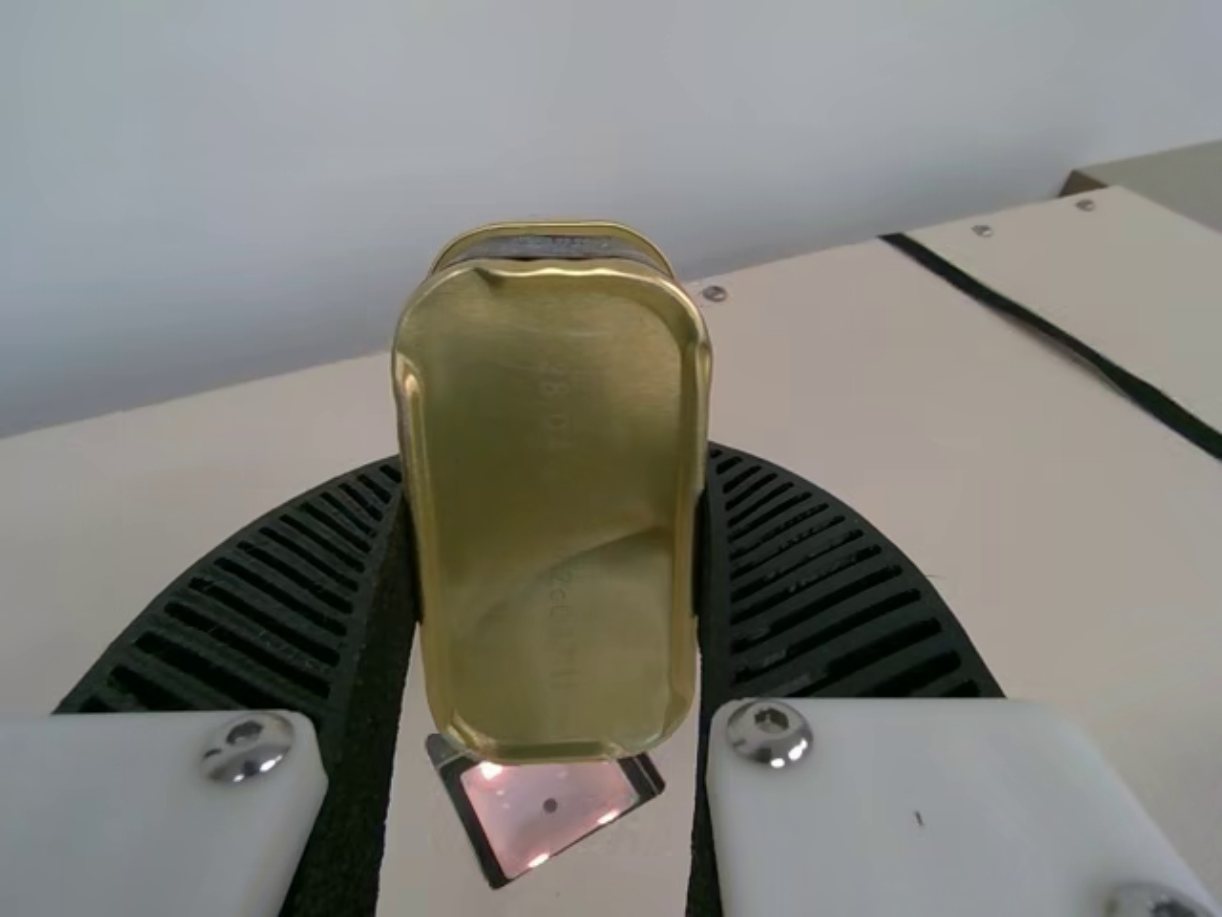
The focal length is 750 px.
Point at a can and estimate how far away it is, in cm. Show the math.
Position in the image: (554, 358)
Edges: (407, 496), (701, 488)
Apparent span = √((701 - 407)² + (496 - 488)²) = 294 px
Actual span ≈ 4.5 cm
Distance from the camera = focal length · actual span / apparent span = 750 · 4.5 / 294 = 11.5 cm
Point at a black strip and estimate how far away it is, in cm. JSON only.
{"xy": [1173, 415], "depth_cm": 40.8}
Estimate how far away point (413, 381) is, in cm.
10.7
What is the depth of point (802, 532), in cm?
10.5
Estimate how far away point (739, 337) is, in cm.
42.1
